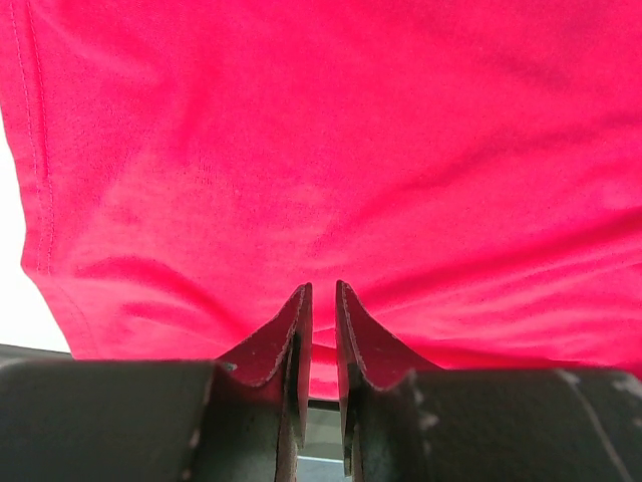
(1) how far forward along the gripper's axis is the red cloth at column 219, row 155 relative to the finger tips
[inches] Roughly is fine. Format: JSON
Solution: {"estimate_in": 3}
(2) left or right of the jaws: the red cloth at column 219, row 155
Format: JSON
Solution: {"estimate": "left"}
